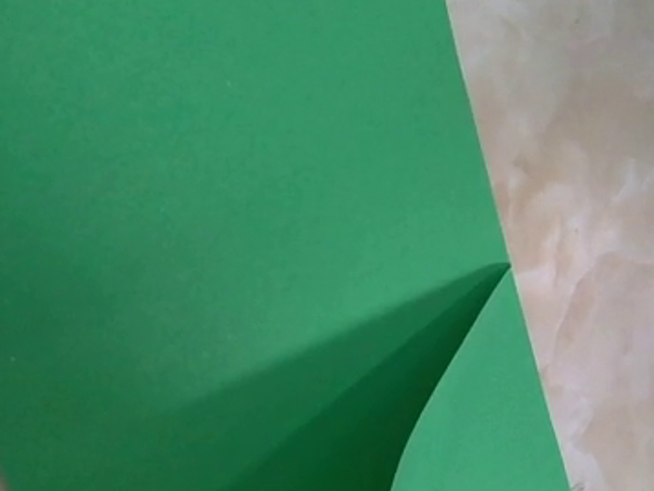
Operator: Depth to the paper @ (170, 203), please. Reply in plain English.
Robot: The paper @ (170, 203) has a depth from the camera of 100 millimeters.
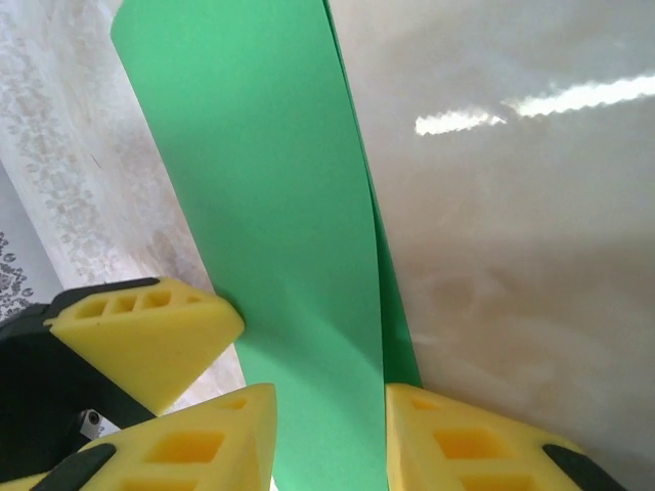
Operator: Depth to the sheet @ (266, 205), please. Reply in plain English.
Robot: The sheet @ (266, 205) has a depth from the camera of 107 millimeters.
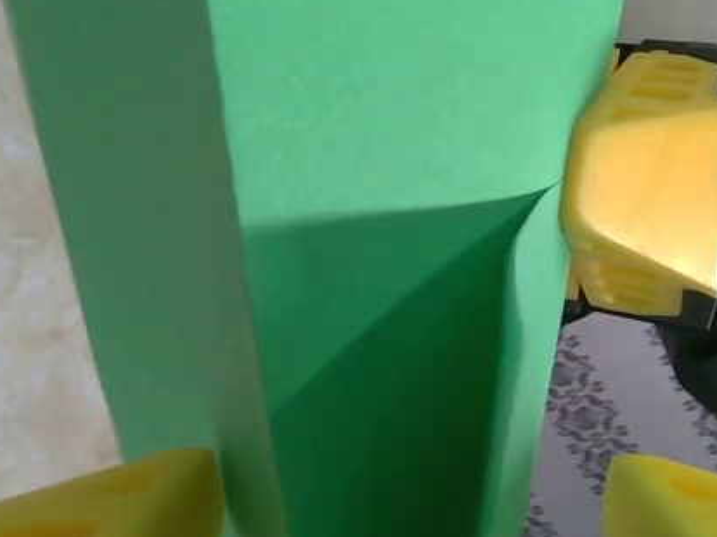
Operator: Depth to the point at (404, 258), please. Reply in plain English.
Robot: The point at (404, 258) has a depth from the camera of 76 millimeters.
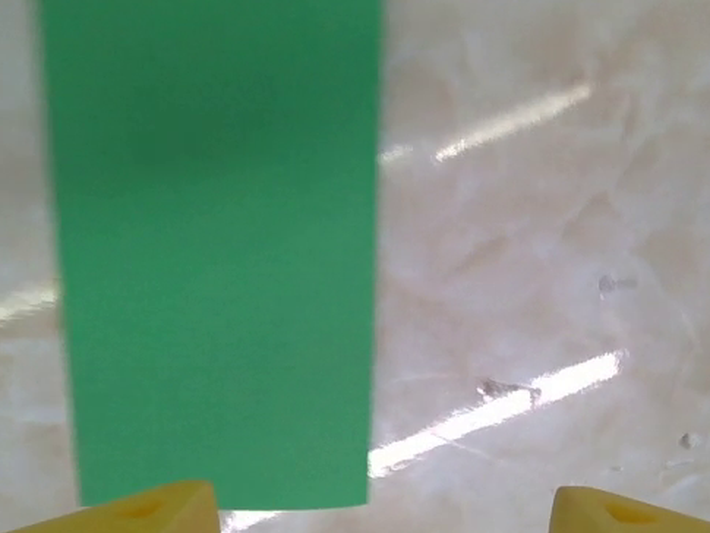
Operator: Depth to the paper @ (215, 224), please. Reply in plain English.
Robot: The paper @ (215, 224) has a depth from the camera of 177 millimeters.
